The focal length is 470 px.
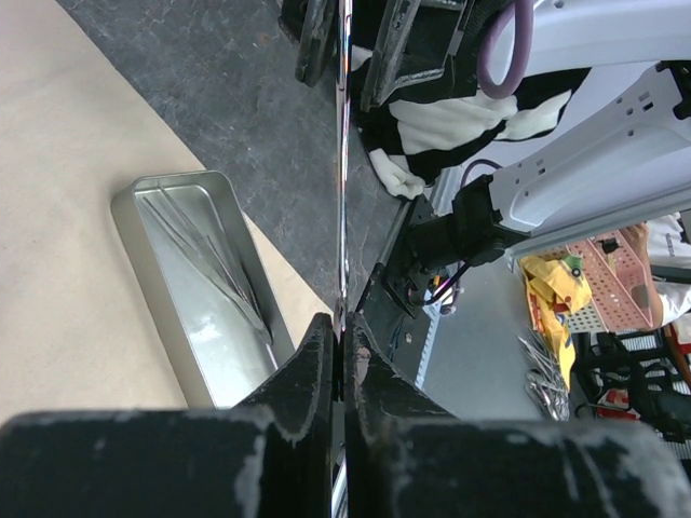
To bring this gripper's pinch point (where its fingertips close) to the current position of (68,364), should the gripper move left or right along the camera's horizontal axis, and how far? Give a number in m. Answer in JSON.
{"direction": "left", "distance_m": 0.158}

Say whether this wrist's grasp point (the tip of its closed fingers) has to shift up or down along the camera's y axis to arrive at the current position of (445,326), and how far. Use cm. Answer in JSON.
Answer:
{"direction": "down", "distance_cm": 7.2}

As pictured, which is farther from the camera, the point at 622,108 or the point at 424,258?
the point at 424,258

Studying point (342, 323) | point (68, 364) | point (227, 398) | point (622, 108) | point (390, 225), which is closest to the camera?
point (342, 323)

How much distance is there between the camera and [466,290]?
71.7 cm

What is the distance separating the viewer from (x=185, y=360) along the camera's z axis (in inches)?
12.17

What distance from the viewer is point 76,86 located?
319 millimetres

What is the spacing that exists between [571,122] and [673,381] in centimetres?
289.6

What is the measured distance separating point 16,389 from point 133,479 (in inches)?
10.67

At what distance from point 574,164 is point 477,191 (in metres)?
0.116

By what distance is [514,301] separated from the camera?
2.846 ft

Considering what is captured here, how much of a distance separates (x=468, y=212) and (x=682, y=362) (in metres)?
3.016

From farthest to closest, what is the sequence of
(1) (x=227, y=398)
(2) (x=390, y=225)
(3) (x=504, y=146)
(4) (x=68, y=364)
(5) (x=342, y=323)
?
(3) (x=504, y=146), (2) (x=390, y=225), (1) (x=227, y=398), (4) (x=68, y=364), (5) (x=342, y=323)

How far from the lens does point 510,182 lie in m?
0.499

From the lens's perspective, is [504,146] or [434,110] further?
[504,146]

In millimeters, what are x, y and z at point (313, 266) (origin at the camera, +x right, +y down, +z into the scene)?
(-32, 7, 464)

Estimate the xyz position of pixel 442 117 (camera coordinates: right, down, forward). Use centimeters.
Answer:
(11.7, -17.2, 56.4)

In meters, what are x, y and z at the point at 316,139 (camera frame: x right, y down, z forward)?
(-0.033, -0.136, 0.532)

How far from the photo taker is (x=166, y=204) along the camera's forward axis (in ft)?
1.139

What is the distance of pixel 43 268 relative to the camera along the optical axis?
27.1 centimetres

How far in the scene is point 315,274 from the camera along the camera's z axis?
1.517 ft

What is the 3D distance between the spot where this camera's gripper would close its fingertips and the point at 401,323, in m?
0.408

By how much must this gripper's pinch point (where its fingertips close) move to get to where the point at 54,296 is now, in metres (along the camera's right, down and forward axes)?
(-0.168, 0.003, 0.122)

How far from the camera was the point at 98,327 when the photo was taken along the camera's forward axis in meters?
0.285

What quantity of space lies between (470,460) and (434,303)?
608 mm

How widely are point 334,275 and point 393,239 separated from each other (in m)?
0.138

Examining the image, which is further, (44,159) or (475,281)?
(475,281)
